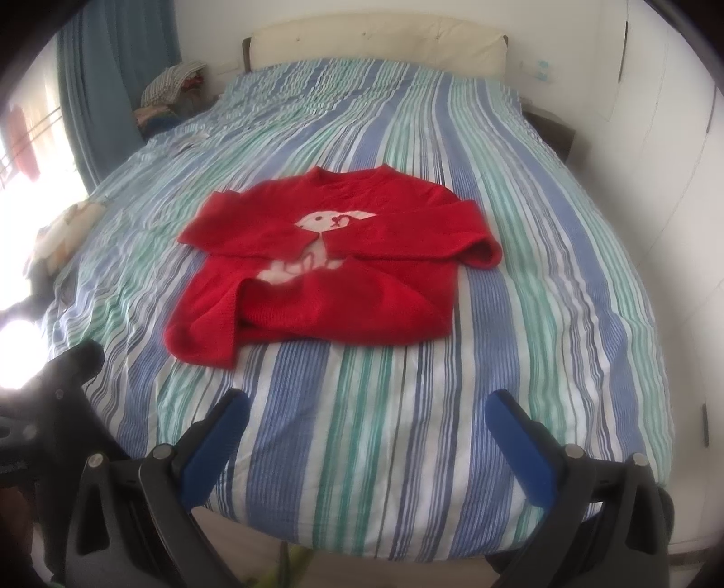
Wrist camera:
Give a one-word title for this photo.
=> Bedroom
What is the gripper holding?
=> Nothing
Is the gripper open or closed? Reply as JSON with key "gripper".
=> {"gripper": "open"}
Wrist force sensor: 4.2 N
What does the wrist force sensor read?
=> 4.2 N
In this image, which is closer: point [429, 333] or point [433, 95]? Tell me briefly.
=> Pretty sure it's point [429, 333].
